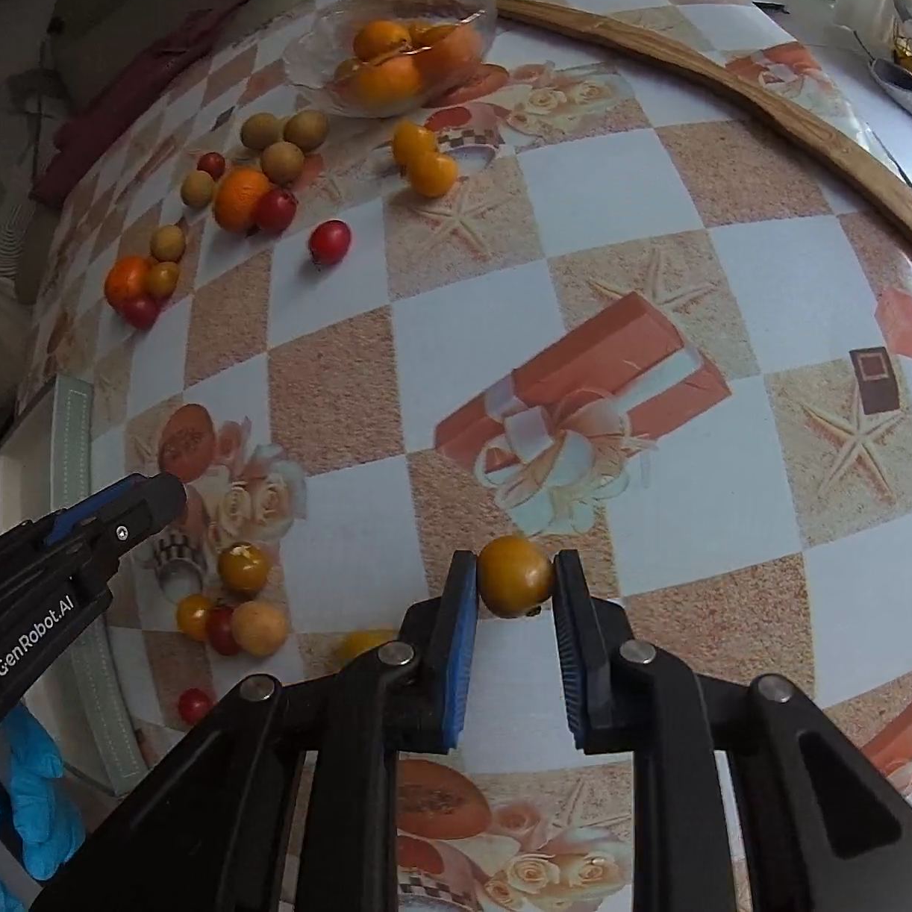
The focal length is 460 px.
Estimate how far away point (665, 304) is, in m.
0.155
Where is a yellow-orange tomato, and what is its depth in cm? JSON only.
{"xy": [515, 577], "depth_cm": 10.8}
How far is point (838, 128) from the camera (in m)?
0.144
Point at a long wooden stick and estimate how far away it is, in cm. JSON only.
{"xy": [757, 98], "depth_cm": 14.7}
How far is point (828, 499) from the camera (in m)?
0.133
